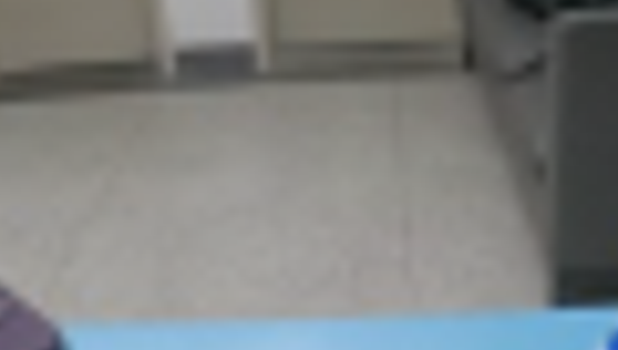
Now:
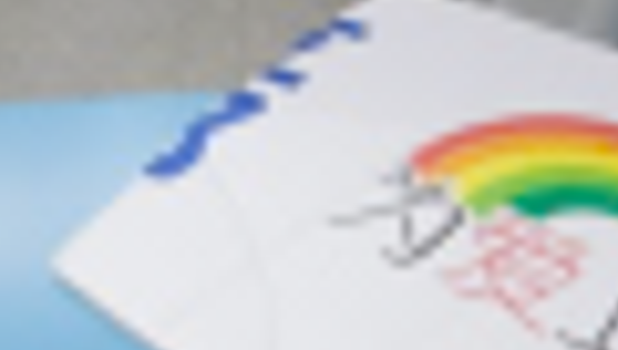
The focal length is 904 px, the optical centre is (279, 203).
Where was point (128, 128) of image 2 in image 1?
[539, 340]
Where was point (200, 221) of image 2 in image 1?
out of view
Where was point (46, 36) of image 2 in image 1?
[218, 276]
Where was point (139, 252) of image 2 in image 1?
out of view
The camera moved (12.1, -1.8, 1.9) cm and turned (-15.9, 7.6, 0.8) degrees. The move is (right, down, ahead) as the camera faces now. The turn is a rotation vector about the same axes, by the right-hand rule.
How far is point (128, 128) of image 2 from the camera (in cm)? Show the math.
In image 1: (539, 340)
Lens distortion: too large to triangulate
Estimated depth ~ 36.1 cm
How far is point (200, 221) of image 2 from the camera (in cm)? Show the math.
In image 1: out of view, so can't triangulate
Estimated depth ~ 31.0 cm
